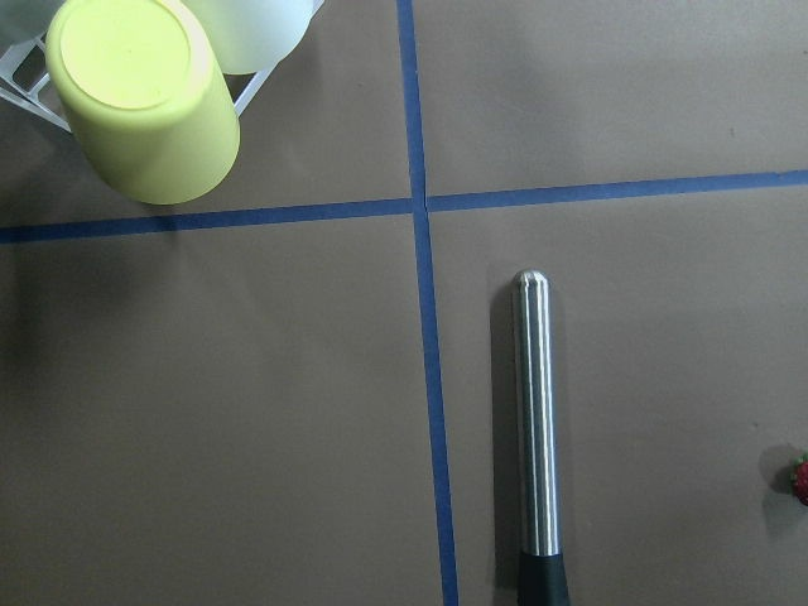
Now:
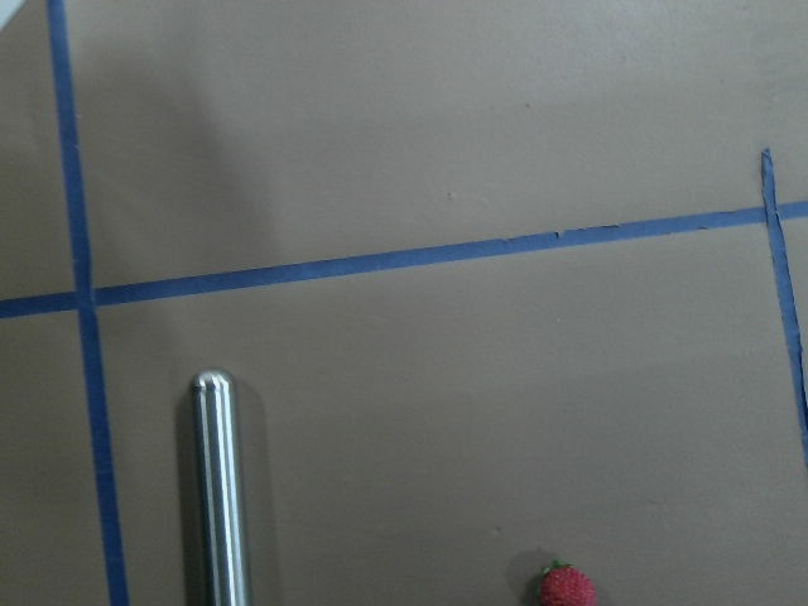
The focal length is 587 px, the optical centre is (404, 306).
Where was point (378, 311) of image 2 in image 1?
[664, 229]
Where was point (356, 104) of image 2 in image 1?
[655, 44]
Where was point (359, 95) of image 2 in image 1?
[658, 36]
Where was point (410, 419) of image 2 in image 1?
[687, 326]
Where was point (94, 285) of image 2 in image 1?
[427, 194]
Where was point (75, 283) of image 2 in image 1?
[411, 190]
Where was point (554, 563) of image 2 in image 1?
[804, 457]
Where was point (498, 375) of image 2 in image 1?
[764, 292]
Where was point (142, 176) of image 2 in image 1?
[469, 100]
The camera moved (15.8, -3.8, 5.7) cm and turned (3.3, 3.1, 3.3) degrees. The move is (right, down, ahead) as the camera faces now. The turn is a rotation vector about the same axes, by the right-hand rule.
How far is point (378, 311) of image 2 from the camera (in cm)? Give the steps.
Match in image 1: (664, 229)
Lens distortion: small
Without the rotation = (664, 229) rotated by (-3.3, -3.1, -3.3) degrees = (622, 251)
Disparity in x = 622 - 378 = 244 px
Pixels from centre = 622 - 404 = 218 px
Depth = (focal length * move right - pixels from centre * move ahead) / disparity = (587 * 15.8 - 218 * 5.7) / 244 = (9274.6 - 1242.6) / 244 = 8032 / 244 = 32.9 cm
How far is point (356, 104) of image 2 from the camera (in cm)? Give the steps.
Match in image 1: (655, 44)
Lens distortion: small
Without the rotation = (655, 44) rotated by (-3.3, -3.1, -3.3) degrees = (599, 76)
Disparity in x = 599 - 356 = 243 px
Pixels from centre = 599 - 404 = 195 px
Depth = (focal length * move right - pixels from centre * move ahead) / disparity = (587 * 15.8 - 195 * 5.7) / 243 = (9274.6 - 1111.5) / 243 = 8163.1 / 243 = 33.6 cm
